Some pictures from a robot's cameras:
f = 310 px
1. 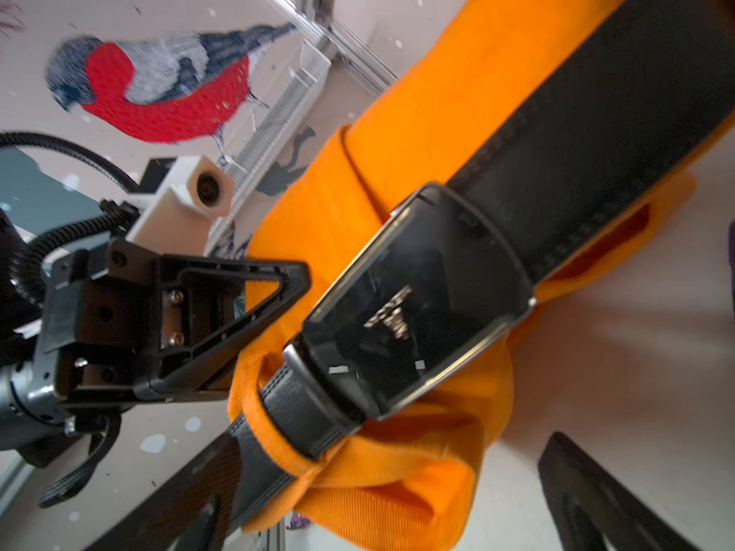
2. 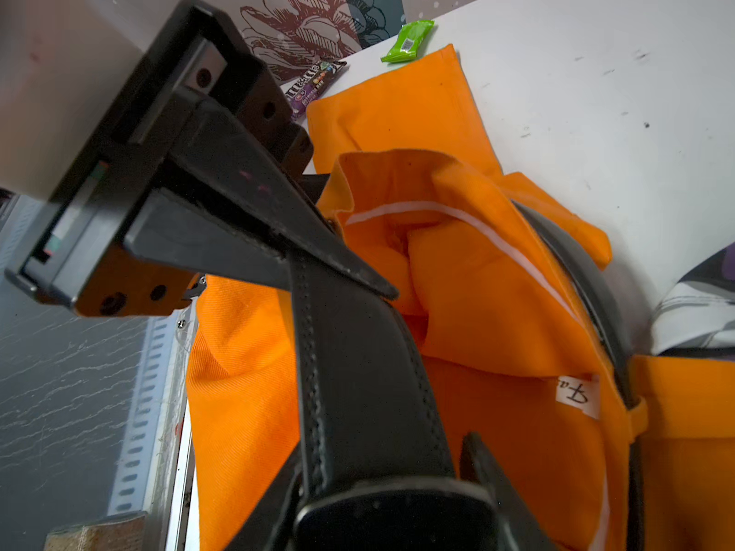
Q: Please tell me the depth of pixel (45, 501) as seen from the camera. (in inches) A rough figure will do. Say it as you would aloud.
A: Thirteen inches.
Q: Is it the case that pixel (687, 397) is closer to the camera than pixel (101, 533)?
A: Yes.
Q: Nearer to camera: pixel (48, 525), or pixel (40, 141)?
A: Pixel (40, 141).
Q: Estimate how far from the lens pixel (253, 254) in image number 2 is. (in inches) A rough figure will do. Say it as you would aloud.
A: Four inches.
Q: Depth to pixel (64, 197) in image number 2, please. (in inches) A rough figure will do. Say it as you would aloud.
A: Four inches.
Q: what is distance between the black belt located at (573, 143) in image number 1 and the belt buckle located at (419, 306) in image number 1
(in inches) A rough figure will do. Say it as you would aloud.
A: Two inches.
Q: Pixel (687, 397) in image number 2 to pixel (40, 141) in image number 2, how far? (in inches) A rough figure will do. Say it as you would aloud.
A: Eleven inches.
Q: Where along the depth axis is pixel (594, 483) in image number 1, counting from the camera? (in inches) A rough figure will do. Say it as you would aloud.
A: Three inches.
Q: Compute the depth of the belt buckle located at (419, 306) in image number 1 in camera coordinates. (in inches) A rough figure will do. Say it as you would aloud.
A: Four inches.
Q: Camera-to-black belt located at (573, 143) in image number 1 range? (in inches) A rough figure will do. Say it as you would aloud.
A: Three inches.
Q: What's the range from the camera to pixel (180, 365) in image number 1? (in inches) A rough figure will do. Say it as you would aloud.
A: Six inches.
